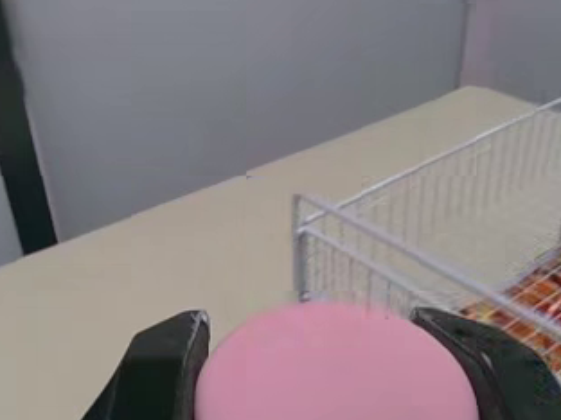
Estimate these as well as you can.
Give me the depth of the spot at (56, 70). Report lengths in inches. It's roughly 33.1 in from the lens.
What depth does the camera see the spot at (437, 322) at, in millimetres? It's roughly 91 mm from the lens.
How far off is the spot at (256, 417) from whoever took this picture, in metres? It's 0.073 m away.
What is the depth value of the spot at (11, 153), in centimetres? Estimated at 81.5 cm.
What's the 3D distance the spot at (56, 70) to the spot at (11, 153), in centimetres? They're about 11.2 cm apart.
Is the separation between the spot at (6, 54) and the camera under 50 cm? No
